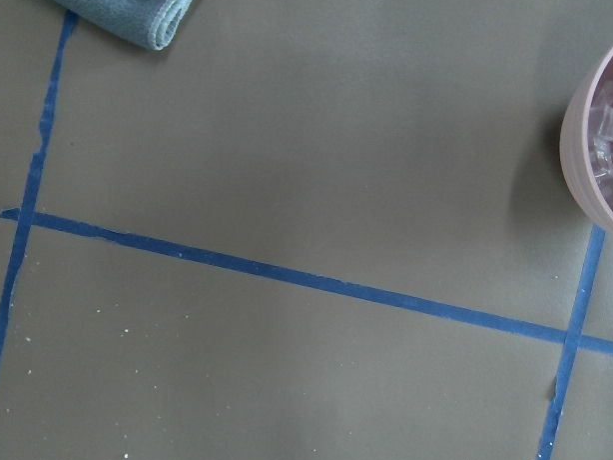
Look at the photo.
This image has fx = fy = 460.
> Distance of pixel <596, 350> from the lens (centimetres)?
32.8 cm
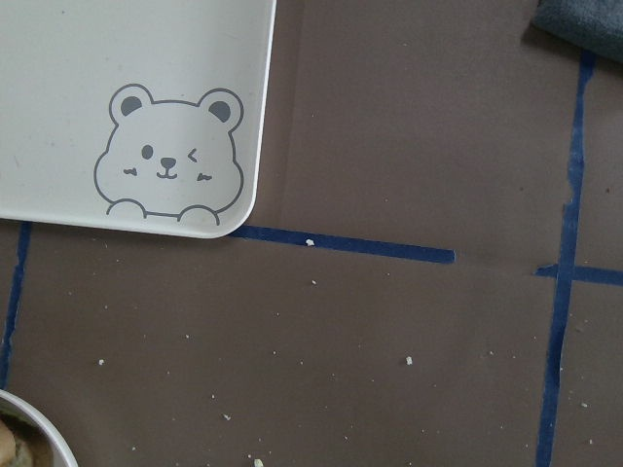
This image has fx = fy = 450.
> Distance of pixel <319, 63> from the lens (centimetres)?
32.9 cm
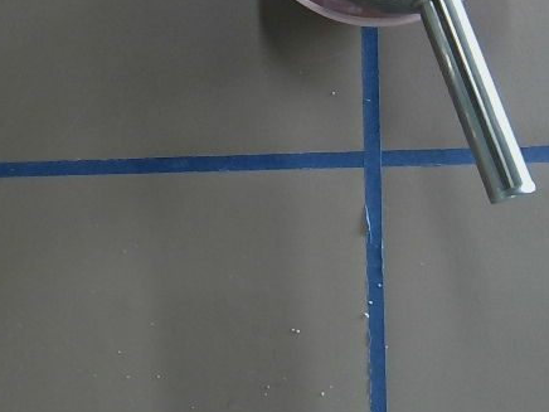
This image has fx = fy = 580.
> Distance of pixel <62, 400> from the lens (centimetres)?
38.8 cm
